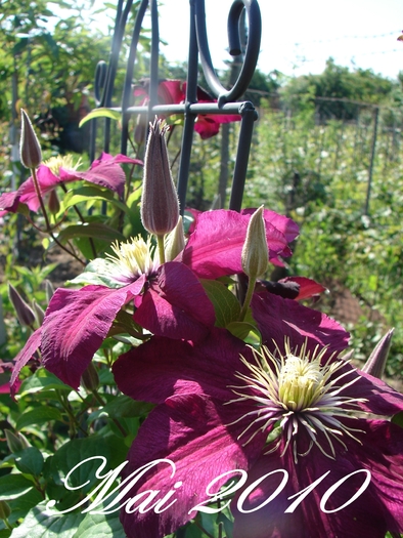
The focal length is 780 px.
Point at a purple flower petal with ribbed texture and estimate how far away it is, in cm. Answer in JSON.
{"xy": [228, 243], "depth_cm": 35.0}
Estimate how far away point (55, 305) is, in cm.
32.6
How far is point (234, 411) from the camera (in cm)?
30.6
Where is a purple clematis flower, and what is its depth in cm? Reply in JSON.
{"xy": [148, 292], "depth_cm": 33.6}
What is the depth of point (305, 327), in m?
0.34
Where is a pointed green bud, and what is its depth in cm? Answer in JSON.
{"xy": [159, 184], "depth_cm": 33.3}
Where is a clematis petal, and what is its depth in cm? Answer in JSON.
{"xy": [181, 367], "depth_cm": 31.7}
